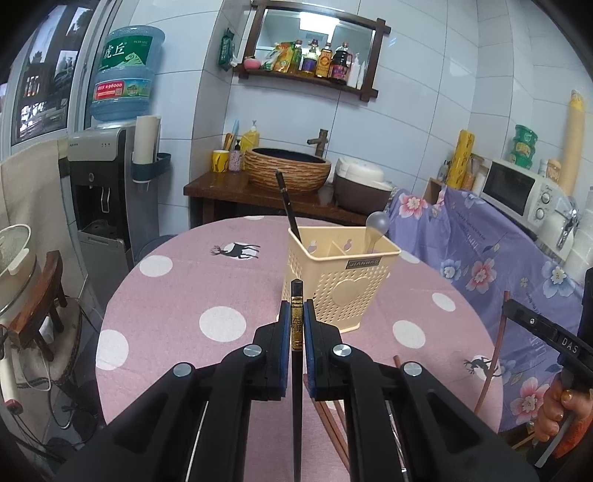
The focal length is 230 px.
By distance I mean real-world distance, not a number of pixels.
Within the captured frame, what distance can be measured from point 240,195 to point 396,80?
3.587 feet

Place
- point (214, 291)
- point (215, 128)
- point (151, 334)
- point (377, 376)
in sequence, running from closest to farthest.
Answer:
point (377, 376) → point (151, 334) → point (214, 291) → point (215, 128)

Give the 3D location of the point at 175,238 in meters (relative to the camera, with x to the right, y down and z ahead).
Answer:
(-0.284, -0.023, 0.479)

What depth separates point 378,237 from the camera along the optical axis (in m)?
0.318

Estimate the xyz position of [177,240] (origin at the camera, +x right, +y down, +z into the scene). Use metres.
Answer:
(-0.276, -0.019, 0.475)

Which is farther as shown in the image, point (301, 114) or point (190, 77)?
point (301, 114)

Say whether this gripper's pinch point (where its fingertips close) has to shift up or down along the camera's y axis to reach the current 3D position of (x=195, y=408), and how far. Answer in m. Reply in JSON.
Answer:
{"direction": "down", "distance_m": 0.019}

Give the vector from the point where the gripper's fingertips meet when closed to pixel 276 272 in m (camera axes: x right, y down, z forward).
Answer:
(-0.042, 0.013, 0.322)

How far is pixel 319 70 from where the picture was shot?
87.8 centimetres

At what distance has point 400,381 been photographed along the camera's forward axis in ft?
0.201

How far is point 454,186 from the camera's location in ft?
3.392

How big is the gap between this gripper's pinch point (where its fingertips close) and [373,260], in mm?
165

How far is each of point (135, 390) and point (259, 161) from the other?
0.824m

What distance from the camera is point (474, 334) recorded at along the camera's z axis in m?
0.369

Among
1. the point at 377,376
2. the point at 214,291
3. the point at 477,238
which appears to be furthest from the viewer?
the point at 477,238

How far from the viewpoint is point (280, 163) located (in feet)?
2.641

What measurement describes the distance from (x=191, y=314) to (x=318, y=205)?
65.4cm

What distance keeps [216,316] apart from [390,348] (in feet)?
0.929

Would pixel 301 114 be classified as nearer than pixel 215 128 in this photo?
No

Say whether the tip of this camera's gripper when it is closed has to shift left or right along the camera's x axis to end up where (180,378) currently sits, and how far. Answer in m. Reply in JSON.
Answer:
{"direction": "left", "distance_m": 0.039}

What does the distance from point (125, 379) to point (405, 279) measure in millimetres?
593

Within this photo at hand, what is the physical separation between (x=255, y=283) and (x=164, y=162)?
2.094ft

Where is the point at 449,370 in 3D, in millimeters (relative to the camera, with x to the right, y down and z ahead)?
(265, 212, 287)

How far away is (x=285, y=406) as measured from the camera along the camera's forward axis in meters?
0.223

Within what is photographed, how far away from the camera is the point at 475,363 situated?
29.6 cm

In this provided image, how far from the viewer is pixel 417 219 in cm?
84.4

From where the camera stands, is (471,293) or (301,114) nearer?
(471,293)
